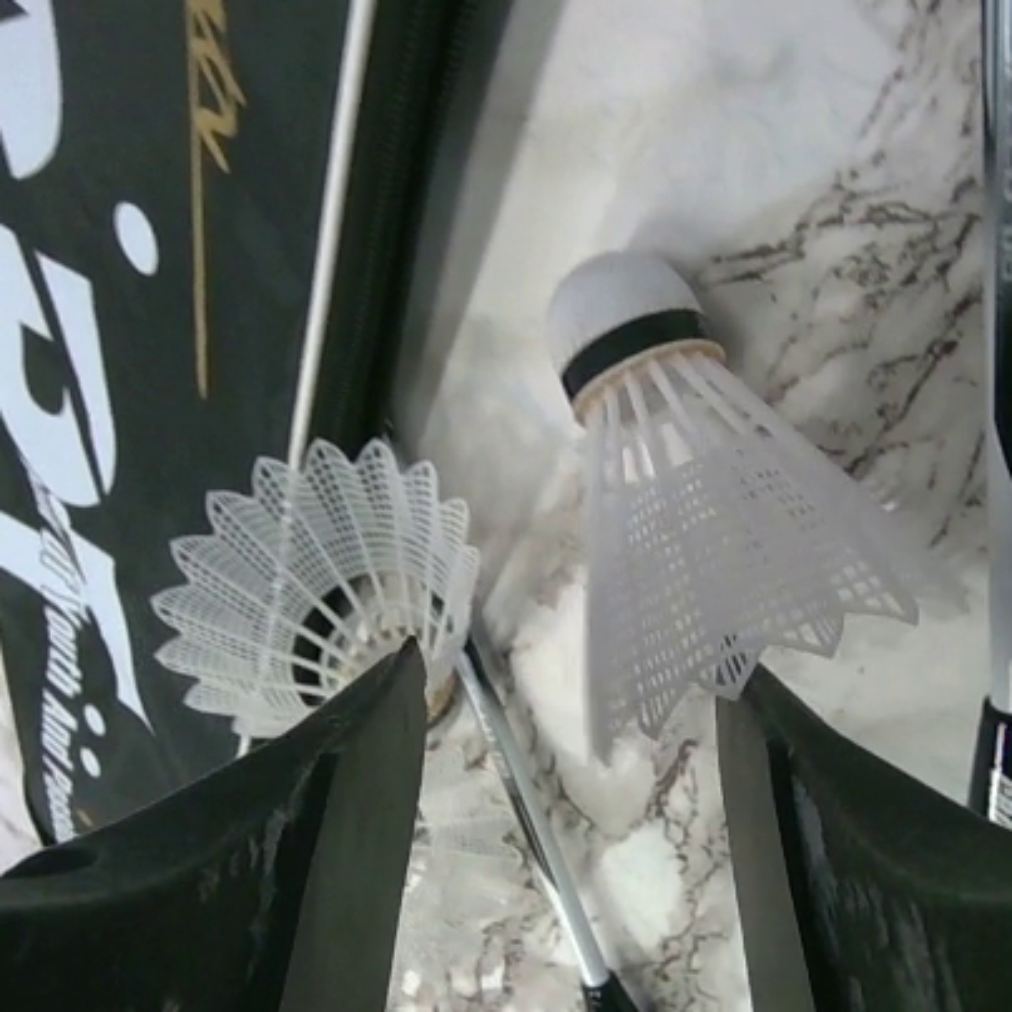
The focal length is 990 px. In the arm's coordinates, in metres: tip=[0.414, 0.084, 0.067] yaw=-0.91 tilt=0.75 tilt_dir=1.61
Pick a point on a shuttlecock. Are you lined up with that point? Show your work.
Shuttlecock: at (716, 546)
Going straight down, the gripper lands at: (601, 657)
Error right in the image ≈ 0.013 m
Error up in the image ≈ 0.019 m
Image right, in the arm's axes = (cos(yaw), sin(yaw)) = (cos(-0.91), sin(-0.91)) = (0.614, -0.790)
Image up, in the arm's axes = (-sin(yaw), cos(yaw)) = (0.790, 0.614)
Move = error right · image right + error up · image up = 0.013 · (0.614, -0.790) + 0.019 · (0.790, 0.614) = (0.023, 0.001) m
New position = tip + move = (0.414, 0.084) + (0.023, 0.001) = (0.437, 0.085) m
Length of the move = √(0.023² + 0.001²) = 0.023 m
Lined up (within 0.02 m)? 0.023 ≥ 0.02, so no
